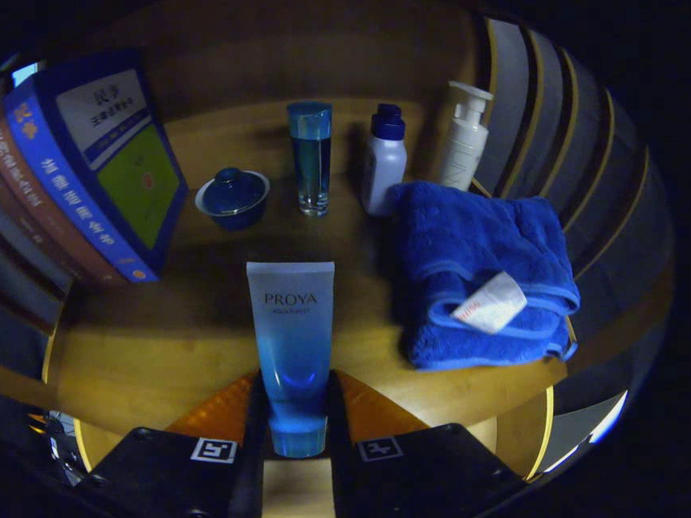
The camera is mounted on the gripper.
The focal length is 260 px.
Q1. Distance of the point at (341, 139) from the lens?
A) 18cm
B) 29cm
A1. B

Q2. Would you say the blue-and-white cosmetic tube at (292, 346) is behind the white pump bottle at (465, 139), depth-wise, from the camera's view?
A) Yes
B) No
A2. B

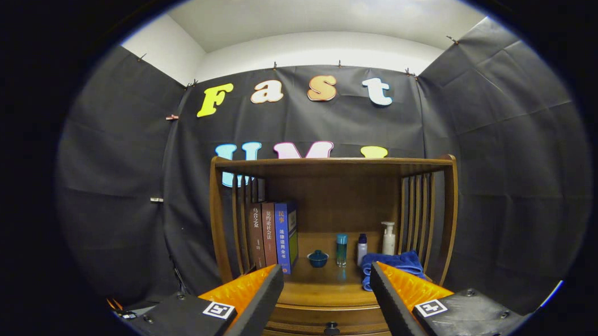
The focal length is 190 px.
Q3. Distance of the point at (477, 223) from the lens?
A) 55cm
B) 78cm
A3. A

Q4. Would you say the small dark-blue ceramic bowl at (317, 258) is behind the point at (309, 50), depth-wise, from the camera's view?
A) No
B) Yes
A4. A

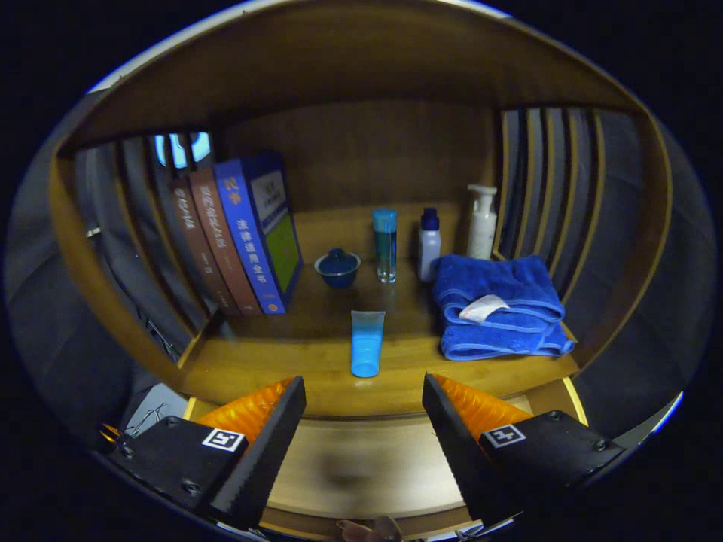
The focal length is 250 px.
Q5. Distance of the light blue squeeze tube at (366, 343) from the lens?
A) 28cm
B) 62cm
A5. A

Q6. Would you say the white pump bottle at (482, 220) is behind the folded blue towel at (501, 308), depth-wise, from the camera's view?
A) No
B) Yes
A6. B

